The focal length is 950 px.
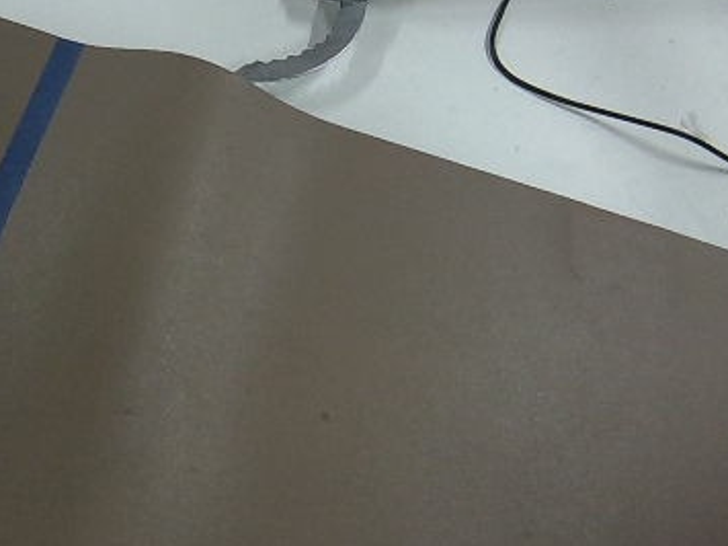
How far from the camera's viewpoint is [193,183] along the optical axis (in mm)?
328

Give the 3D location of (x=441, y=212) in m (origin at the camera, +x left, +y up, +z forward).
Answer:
(-0.028, 0.022, 0.355)

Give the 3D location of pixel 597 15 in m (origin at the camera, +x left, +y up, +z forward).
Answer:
(-0.144, 0.160, 0.605)

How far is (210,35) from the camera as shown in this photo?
506mm

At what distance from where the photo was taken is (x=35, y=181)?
309 millimetres

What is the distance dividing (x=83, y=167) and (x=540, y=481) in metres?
0.182

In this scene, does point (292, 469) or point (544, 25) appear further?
point (544, 25)

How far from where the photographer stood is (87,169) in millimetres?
317

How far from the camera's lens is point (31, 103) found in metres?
0.323

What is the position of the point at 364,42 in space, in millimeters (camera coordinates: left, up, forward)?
(0, 130, 536)

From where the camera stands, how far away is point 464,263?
1.137ft

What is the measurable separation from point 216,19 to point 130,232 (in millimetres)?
238

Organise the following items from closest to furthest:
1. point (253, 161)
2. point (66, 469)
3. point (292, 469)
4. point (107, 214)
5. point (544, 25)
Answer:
point (66, 469) < point (292, 469) < point (107, 214) < point (253, 161) < point (544, 25)

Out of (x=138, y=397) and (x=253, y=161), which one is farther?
(x=253, y=161)

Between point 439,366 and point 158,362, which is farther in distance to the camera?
point 439,366

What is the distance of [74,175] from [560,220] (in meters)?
0.181

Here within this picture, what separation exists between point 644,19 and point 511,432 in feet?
1.270

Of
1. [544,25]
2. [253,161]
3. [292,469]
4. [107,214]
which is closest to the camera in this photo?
[292,469]

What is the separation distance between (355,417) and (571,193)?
0.265 m

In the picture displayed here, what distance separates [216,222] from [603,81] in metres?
0.333

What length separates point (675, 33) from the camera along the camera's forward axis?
61.8 centimetres

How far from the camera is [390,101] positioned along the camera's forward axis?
520 millimetres

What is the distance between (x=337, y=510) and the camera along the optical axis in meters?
0.287
